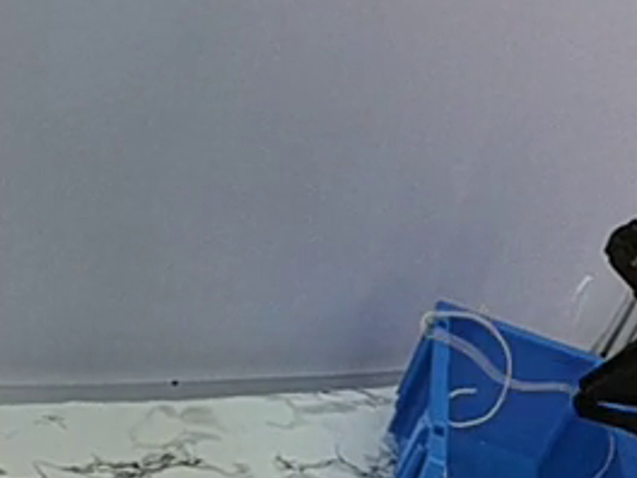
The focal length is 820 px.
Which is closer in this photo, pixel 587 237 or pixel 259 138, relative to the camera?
pixel 259 138

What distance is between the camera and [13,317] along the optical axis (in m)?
0.548

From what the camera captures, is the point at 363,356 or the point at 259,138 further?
the point at 363,356

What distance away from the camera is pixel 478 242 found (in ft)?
2.399

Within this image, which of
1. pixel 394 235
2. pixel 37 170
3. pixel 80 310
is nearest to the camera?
pixel 37 170

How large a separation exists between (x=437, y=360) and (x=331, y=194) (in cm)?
15.1

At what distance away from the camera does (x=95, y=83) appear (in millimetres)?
488

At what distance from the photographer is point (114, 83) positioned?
495 mm

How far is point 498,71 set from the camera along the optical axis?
634mm

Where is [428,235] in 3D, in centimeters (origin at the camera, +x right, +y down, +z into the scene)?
(9.4, -0.3, 69.7)

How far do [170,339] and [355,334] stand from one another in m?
0.177

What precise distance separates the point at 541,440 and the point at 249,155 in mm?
348

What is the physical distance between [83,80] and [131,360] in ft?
0.779

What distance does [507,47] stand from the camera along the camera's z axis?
627mm

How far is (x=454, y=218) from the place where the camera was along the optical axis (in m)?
0.701

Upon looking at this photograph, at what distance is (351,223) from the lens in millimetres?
647

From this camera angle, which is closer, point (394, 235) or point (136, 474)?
point (136, 474)

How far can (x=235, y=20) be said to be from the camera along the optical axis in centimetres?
51.1

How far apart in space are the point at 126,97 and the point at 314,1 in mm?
140

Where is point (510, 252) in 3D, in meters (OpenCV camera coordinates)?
(0.182, 0.012, 0.761)

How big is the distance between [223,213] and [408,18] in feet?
0.640

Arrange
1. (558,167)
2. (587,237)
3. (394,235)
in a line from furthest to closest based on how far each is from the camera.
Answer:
1. (587,237)
2. (558,167)
3. (394,235)

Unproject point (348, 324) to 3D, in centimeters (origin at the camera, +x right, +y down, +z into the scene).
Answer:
(2.6, 7.5, 71.0)
